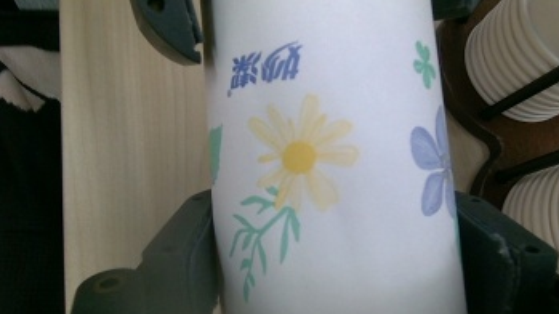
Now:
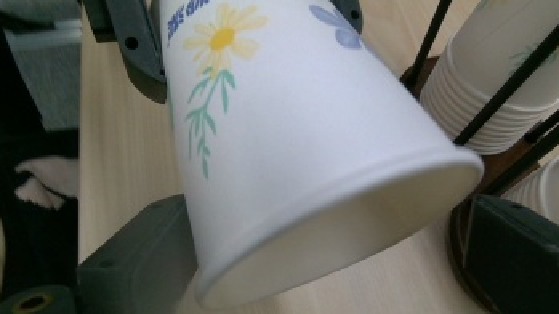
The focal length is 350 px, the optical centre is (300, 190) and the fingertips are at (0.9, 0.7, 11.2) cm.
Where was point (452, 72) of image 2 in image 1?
[522, 20]
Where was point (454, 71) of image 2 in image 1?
[525, 18]
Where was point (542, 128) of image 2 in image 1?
out of view
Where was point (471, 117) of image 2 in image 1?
[528, 80]
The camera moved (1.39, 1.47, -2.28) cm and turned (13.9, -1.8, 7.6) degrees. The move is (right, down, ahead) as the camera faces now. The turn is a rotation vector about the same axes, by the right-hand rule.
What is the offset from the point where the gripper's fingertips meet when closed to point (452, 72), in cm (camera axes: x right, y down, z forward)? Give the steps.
In image 1: (522, 20)
Lens distortion: small
Without the rotation = (522, 20) rotated by (-13.9, 1.8, -7.6) degrees = (499, 88)
Shift in x = 499 − 452 = 47 px
Pixels from centre = 499 − 300 = 199 px
Depth = (focal length × move right − pixels from centre × move ahead) ÷ shift = (350 × 1.39 − 199 × (-2.28)) ÷ 47 = (486.5 − (-453.72)) ÷ 47 = 940.22 ÷ 47 = 20.0 cm
Right of the camera = (x − centre x) × depth ÷ focal length = (452 − 300) × 20.0 ÷ 350 = 8.7 cm
Down from the camera = (y − centre y) × depth ÷ focal length = (72 − 190) × 20.0 ÷ 350 = -6.7 cm
From the fingertips = (right, down, depth) − fingertips = (8.7, -6.7, 20.0) − (0.9, 0.7, 11.2) = (7.8, -7.4, 8.8) cm
Between the fingers? no
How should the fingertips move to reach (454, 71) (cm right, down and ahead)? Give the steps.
In image 1: (525, 18)
Lens distortion: small
Without the rotation = (525, 18) rotated by (-13.9, 1.8, -7.6) degrees = (502, 86)
Shift in x = 502 − 454 = 48 px
Pixels from centre = 502 − 300 = 202 px
Depth = (focal length × move right − pixels from centre × move ahead) ÷ shift = (350 × 1.39 − 202 × (-2.28)) ÷ 48 = (486.5 − (-460.56)) ÷ 48 = 947.06 ÷ 48 = 19.7 cm
Right of the camera = (x − centre x) × depth ÷ focal length = (454 − 300) × 19.7 ÷ 350 = 8.7 cm
Down from the camera = (y − centre y) × depth ÷ focal length = (71 − 190) × 19.7 ÷ 350 = -6.7 cm
From the fingertips = (right, down, depth) − fingertips = (8.7, -6.7, 19.7) − (0.9, 0.7, 11.2) = (7.8, -7.4, 8.5) cm
Between the fingers? no
